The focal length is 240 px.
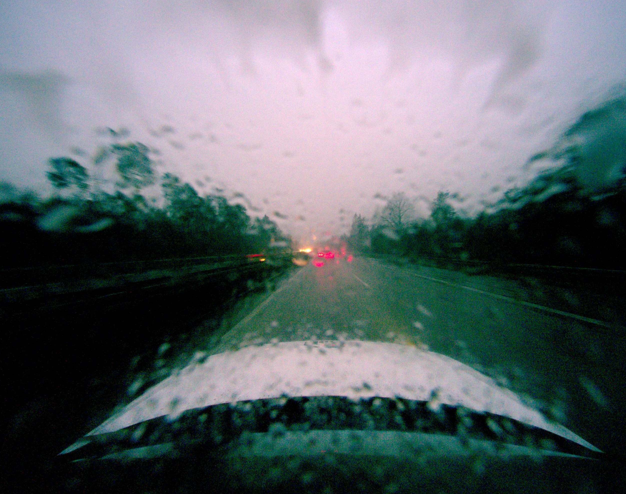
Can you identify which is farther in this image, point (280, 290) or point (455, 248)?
point (455, 248)

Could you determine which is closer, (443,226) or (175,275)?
(175,275)

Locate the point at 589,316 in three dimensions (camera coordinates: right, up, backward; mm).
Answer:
(6006, -1500, -5065)

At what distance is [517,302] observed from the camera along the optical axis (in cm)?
682

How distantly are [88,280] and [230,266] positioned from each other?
21.5ft

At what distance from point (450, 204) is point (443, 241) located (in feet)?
9.06

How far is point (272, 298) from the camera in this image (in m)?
7.69

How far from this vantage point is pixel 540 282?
10309 mm

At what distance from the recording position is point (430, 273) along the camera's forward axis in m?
18.7

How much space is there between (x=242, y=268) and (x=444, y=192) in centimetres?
1585

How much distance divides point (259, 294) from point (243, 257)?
334 cm

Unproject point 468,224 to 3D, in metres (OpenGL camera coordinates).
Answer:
(11.60, 1.67, -17.73)

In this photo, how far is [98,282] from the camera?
4.49 meters

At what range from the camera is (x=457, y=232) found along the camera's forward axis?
18.0m

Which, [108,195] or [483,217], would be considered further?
[108,195]

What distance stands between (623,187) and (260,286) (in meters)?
36.2

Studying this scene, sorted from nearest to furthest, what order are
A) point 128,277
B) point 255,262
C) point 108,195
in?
1. point 128,277
2. point 255,262
3. point 108,195

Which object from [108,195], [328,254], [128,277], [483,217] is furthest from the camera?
[108,195]

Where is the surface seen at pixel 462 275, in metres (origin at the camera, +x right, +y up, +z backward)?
(11.25, -2.11, -17.78)

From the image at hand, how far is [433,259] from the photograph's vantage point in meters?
18.7

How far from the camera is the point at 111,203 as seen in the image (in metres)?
36.0

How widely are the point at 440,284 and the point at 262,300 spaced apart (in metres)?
15.8

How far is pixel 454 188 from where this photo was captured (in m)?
17.8
